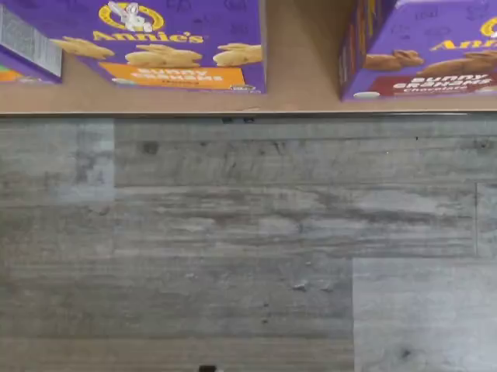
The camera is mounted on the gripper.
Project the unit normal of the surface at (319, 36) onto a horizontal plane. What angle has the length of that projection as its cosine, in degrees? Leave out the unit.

87

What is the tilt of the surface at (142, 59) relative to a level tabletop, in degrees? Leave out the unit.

89

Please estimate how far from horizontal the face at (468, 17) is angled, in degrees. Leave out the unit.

88

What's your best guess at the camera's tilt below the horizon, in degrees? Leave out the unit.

86

